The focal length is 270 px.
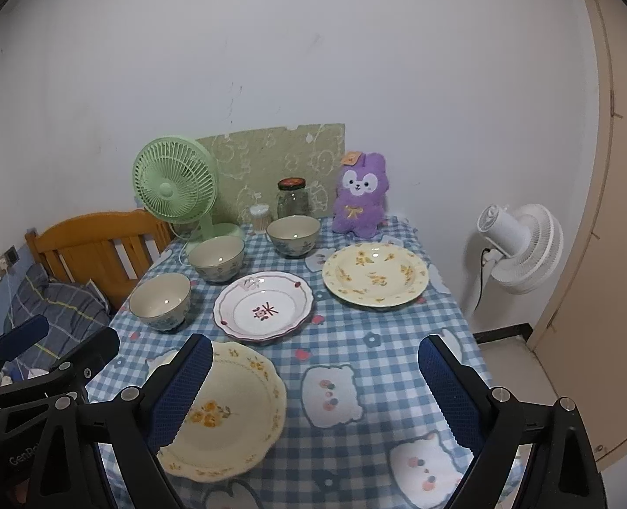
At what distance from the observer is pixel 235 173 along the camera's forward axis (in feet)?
2.35

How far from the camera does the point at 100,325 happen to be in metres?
0.76

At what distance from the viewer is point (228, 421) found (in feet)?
0.94

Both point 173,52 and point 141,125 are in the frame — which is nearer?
point 173,52

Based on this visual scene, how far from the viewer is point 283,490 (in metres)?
0.21

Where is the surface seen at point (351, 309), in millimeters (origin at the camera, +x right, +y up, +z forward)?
(67, -96, 465)

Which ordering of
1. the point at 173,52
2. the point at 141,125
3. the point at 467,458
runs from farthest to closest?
the point at 141,125, the point at 173,52, the point at 467,458

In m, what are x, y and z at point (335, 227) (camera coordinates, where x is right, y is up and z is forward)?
(0.058, 0.070, 0.701)

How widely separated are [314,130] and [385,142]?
0.636 ft

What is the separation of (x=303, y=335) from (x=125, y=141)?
77.4 centimetres

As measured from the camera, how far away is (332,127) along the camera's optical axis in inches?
25.77

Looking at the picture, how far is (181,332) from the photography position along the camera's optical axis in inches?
17.04

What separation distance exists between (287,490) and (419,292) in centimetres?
36.8

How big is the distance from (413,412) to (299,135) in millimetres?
665

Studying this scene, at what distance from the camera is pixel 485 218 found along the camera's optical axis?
0.65 meters

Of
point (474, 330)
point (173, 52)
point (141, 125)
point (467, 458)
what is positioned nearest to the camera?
point (467, 458)

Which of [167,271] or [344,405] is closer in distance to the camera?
[344,405]

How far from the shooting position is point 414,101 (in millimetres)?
605

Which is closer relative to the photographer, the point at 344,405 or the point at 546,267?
the point at 344,405

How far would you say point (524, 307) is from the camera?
102.2cm

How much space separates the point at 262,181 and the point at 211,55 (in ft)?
1.32

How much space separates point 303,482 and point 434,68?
0.90 metres

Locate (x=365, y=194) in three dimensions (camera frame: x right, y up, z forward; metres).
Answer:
(0.126, 0.149, 0.642)
